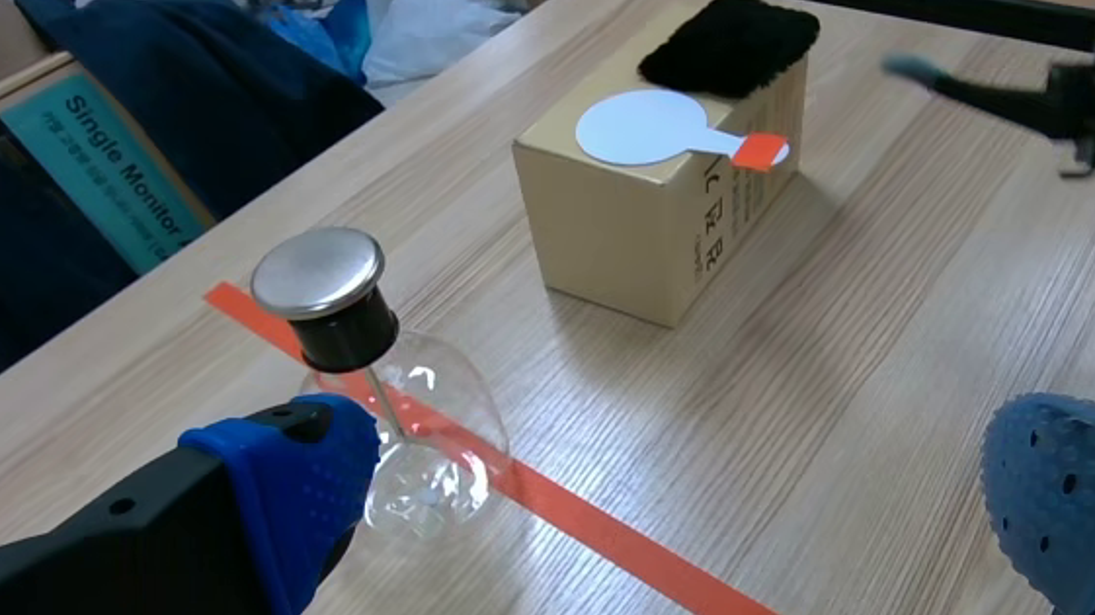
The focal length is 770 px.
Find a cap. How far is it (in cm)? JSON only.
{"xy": [317, 278], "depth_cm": 28.0}
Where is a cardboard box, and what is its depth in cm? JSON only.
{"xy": [635, 239], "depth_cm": 41.2}
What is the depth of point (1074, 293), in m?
0.44
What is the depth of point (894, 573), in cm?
34.6
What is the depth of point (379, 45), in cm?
215.4
